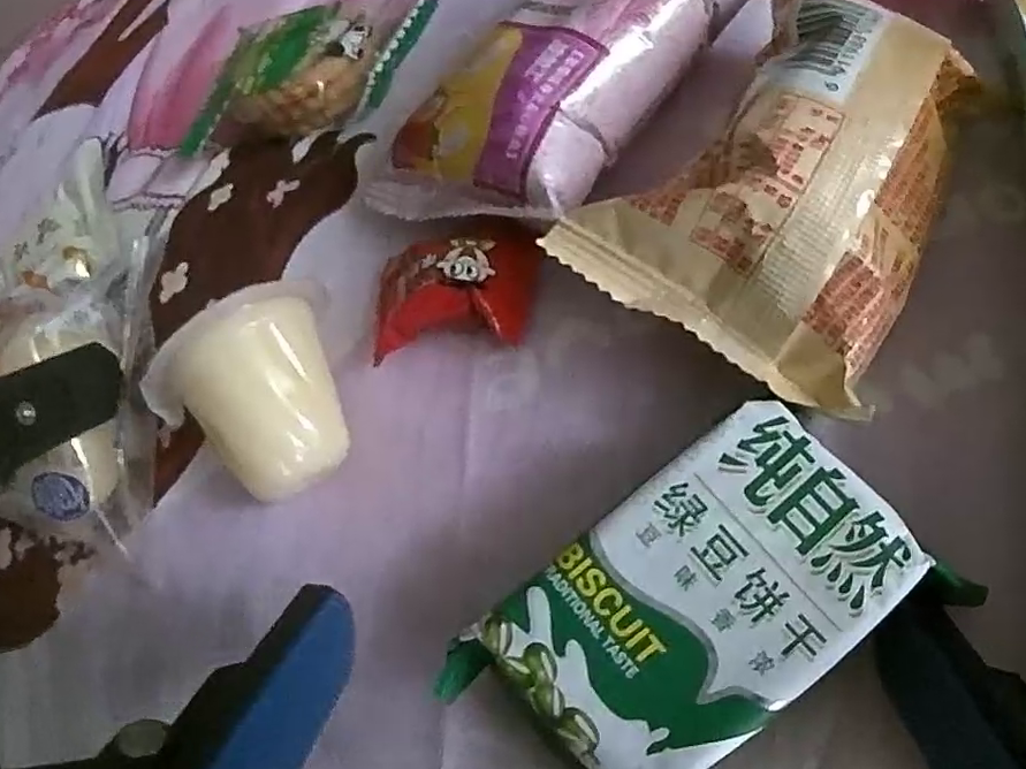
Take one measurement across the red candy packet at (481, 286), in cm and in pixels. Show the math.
Real size ≈ 3.7 cm
Edges: (378, 301), (537, 278)
Apparent size = sqrt((537 - 378)^2 + (301 - 278)^2) = 161 px
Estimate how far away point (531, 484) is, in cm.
14.0
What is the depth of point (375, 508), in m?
0.144
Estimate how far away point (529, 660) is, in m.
0.103
